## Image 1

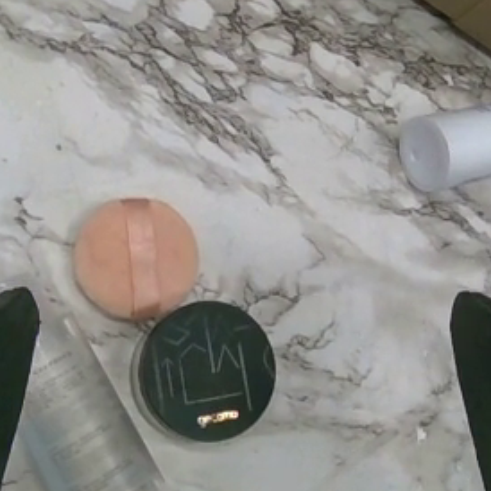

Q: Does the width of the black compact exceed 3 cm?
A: yes
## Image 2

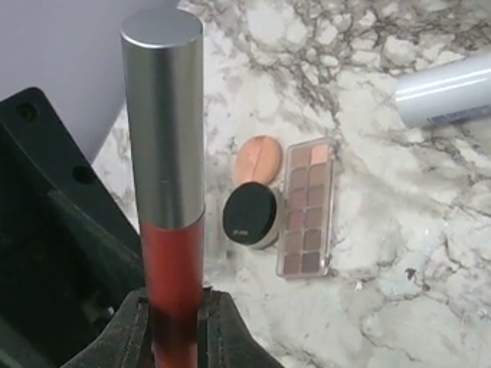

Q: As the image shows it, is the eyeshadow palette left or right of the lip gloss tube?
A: right
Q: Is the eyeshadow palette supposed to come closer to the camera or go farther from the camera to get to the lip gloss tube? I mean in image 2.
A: closer
